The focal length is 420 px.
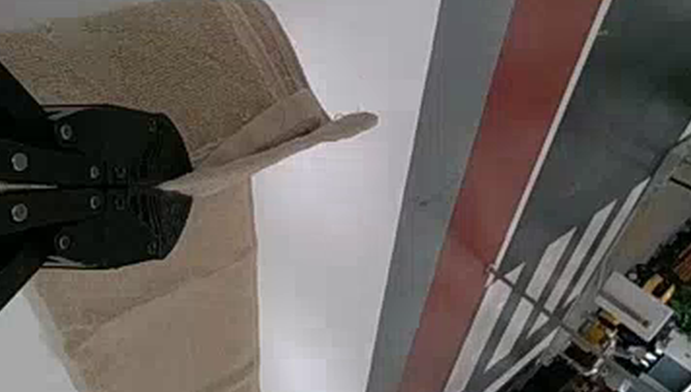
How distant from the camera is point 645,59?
127.22 inches

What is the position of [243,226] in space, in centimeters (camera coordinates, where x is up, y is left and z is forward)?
(-2.8, 9.6, 39.3)

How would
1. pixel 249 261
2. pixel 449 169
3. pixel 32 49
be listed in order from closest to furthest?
pixel 32 49 → pixel 249 261 → pixel 449 169

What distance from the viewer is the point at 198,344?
1.425 feet

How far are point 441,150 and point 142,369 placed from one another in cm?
192.5

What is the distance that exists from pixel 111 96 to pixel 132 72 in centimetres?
2.1

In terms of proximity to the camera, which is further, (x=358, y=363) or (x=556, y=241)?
(x=556, y=241)

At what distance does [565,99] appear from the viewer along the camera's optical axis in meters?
2.75

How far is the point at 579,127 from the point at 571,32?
1.00 metres

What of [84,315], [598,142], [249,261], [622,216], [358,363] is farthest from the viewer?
[622,216]

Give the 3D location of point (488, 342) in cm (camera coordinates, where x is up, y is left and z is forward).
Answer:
(-161.1, -156.3, 468.4)

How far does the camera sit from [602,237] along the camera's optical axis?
548.6cm

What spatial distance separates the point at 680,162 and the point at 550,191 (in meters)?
3.50

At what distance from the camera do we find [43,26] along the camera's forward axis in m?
0.23

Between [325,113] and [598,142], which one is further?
[598,142]

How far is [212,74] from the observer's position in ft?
0.99

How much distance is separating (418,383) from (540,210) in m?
1.96

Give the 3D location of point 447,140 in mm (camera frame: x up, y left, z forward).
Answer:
(281, -513, 2136)

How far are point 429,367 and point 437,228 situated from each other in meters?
2.02

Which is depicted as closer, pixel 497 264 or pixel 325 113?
pixel 325 113

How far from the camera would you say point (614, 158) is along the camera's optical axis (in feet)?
13.30

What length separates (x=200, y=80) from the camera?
11.79 inches

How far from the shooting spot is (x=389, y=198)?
0.52 metres
